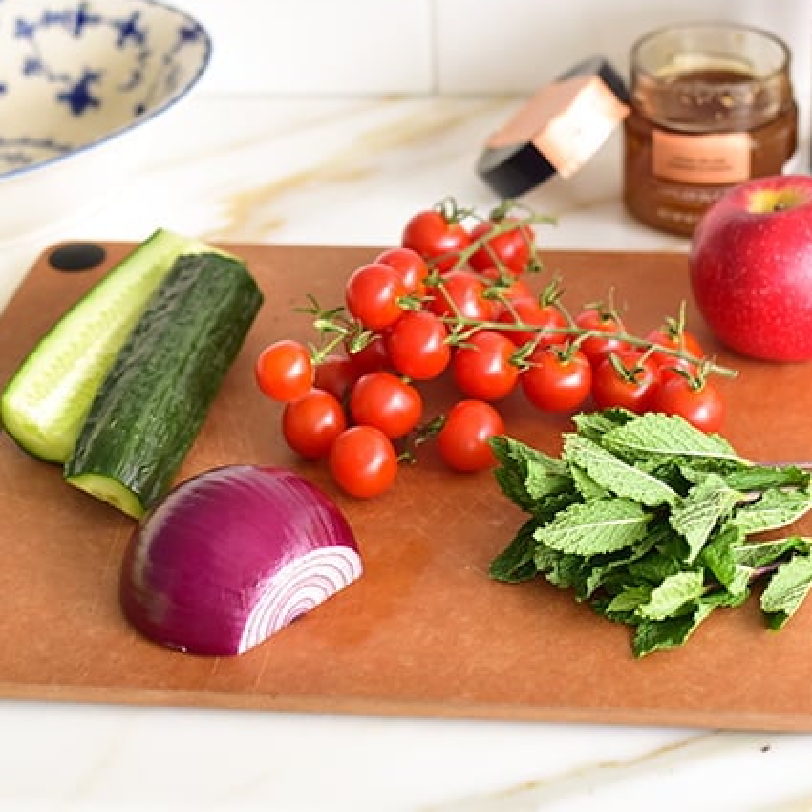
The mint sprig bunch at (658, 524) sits 1.021 m from the camera.
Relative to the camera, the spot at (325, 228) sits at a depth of 1.293 m.
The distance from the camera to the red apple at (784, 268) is 1.125 m.
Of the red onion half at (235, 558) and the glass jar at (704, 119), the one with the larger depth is the glass jar.
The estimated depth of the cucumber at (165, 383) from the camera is 1.111 m.
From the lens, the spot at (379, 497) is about 1.081 m away.
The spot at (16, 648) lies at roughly 1.019 m from the camera.
